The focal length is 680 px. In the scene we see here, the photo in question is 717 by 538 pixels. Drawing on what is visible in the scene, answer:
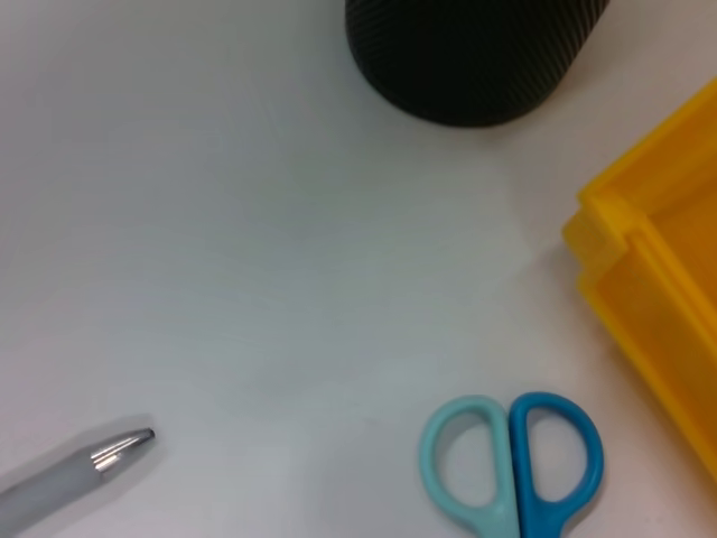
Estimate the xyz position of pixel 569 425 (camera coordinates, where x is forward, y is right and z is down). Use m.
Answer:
(0.203, 0.060, 0.046)

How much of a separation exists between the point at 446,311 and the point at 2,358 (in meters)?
0.132

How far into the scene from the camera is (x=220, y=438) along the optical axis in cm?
19.7

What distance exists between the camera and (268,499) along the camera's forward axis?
0.194 meters

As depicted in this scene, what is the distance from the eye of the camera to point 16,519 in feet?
0.598

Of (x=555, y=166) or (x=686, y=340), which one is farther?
(x=555, y=166)

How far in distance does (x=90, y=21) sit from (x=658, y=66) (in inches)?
7.59

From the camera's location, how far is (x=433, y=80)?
204 mm

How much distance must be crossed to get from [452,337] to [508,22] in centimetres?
9.1

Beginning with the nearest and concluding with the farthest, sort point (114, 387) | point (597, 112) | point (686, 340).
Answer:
point (686, 340) < point (114, 387) < point (597, 112)

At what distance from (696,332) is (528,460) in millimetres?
64

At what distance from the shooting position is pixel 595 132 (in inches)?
8.92

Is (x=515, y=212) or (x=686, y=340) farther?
(x=515, y=212)

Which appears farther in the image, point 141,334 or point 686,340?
point 141,334

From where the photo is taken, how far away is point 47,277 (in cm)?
20.7

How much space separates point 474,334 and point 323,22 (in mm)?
117

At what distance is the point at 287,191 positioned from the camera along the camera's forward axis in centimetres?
21.7

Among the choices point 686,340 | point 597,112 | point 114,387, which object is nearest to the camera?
point 686,340

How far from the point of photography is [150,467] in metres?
0.195

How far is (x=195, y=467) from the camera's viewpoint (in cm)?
19.5

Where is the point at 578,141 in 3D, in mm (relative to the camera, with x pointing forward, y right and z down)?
(226, 70, -43)

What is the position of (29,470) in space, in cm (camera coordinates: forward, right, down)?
(19.3, -9.5, 5.6)
